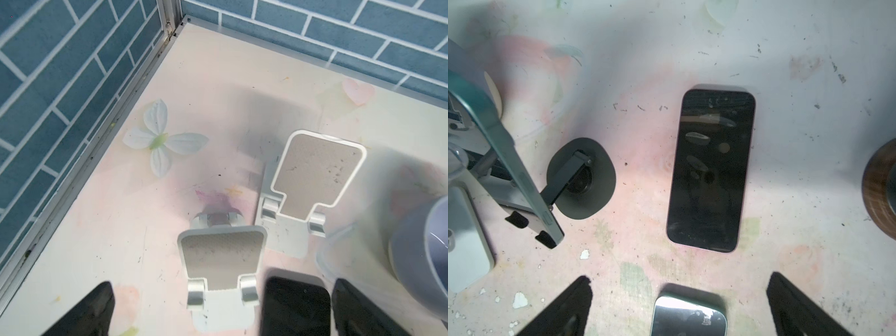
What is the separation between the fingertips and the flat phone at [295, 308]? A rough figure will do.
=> Around 20 centimetres
